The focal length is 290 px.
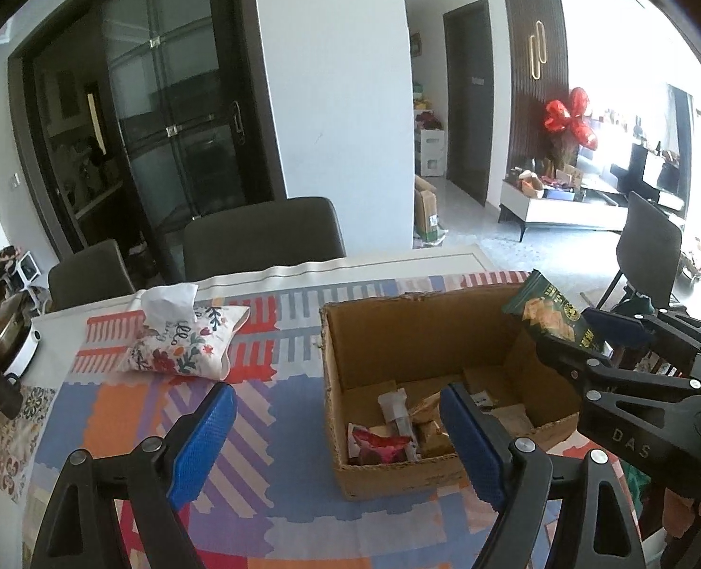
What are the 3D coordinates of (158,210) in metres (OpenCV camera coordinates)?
(-1.025, -0.424, 1.288)

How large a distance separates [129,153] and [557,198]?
2825 mm

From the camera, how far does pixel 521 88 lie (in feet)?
5.284

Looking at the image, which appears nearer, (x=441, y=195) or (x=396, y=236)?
(x=396, y=236)

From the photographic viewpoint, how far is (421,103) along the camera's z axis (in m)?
3.189

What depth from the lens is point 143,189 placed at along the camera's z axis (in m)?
1.195

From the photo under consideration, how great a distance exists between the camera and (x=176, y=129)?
41.75 inches

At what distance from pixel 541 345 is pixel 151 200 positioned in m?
1.676

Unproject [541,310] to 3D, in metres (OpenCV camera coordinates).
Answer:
(0.120, 0.014, 0.154)

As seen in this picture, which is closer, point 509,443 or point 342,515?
point 509,443

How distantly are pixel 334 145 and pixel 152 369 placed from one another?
111.2 centimetres

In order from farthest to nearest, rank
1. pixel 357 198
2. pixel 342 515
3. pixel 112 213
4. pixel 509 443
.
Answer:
pixel 112 213
pixel 357 198
pixel 342 515
pixel 509 443

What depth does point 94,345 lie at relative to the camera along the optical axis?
438mm

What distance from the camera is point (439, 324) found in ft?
0.929

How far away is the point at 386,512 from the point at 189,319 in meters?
0.364

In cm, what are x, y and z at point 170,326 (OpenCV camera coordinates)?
(-27.4, 6.0, 38.1)

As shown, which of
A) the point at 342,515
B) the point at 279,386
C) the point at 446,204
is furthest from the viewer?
the point at 446,204

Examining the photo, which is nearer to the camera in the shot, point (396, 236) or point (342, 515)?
point (342, 515)

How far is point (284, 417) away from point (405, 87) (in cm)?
128.0

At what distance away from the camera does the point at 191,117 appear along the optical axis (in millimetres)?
1048

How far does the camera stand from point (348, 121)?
110.7 centimetres

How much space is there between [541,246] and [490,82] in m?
1.554

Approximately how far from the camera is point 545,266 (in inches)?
69.76
